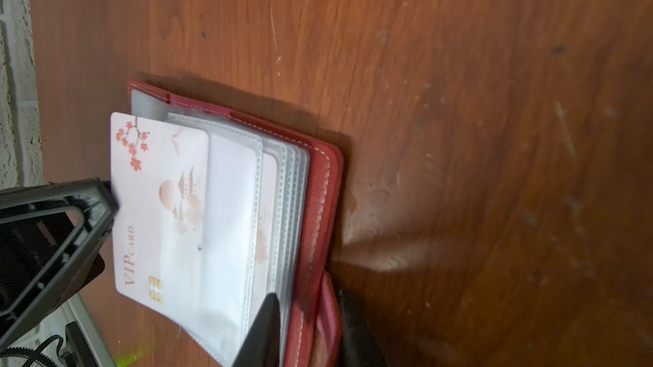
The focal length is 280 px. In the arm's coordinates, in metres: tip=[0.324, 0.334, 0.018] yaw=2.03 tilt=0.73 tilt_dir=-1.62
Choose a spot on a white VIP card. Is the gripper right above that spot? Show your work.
White VIP card: pixel (158, 208)
Spot straight below the gripper: (306, 307)
Gap right in the picture ≈ -0.069 m
Gap up in the picture ≈ 0.023 m
Picture right, in the arm's axes = (cos(yaw), sin(yaw)) = (cos(2.03), sin(2.03)) = (-0.443, 0.896)
Picture up, in the arm's axes = (-sin(yaw), cos(yaw)) = (-0.896, -0.443)
Move = gap right × picture right + gap up × picture up = -0.069 × (-0.443, 0.896) + 0.023 × (-0.896, -0.443) = (0.010, -0.072) m
New position = tip + move = (0.324, 0.334) + (0.010, -0.072) = (0.334, 0.262) m
Length of the move = √(0.010² + (-0.072)²) = 0.073 m
Lined up (within 0.02 m)? 0.073 ≥ 0.02, so no
